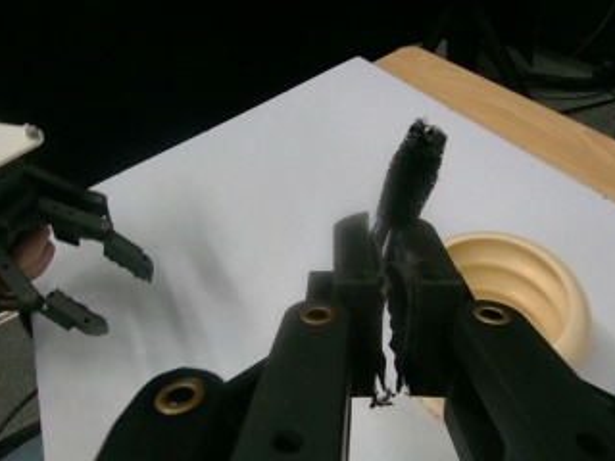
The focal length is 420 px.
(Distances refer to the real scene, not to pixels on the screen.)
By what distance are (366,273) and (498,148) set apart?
0.403 meters

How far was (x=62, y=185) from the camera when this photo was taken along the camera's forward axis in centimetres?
30.7

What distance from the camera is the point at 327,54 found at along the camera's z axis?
98.1cm

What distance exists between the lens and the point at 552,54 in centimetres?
151.0

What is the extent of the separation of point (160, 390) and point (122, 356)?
13.94 inches

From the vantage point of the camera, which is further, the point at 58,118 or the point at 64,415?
the point at 58,118

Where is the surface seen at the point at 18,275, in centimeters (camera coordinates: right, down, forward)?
(-17.8, 2.8, 27.0)

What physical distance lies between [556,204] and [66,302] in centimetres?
39.4

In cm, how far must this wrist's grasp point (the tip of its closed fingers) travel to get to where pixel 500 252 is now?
17.4

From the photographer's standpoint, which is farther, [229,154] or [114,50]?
[114,50]

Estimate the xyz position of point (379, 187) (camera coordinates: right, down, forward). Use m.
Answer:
(0.075, -0.045, 0.430)

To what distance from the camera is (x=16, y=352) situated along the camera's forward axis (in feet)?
4.033

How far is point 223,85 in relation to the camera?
2.933 ft

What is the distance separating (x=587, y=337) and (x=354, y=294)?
183 millimetres

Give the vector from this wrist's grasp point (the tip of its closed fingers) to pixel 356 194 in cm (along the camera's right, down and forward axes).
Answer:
(3.4, -4.3, 31.9)

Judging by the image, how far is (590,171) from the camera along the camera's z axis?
1.319 feet

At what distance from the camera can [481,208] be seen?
380mm

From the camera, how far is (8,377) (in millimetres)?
1182

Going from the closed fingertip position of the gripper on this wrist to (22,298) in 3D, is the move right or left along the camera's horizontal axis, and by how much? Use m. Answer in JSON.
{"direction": "left", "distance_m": 0.189}

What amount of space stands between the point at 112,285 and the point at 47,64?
507 mm

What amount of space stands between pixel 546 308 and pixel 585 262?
11.0cm

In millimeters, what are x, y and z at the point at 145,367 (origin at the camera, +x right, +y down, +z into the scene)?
(-135, 115, 360)

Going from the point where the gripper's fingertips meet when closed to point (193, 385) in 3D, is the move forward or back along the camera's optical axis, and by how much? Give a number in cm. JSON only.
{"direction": "back", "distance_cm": 5.2}

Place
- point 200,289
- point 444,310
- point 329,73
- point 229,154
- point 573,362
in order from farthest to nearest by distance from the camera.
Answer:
point 329,73 → point 229,154 → point 200,289 → point 573,362 → point 444,310

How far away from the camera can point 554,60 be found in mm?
1487

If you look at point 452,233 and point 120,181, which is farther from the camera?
point 120,181

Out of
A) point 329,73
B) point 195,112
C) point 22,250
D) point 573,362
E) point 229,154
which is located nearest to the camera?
point 573,362
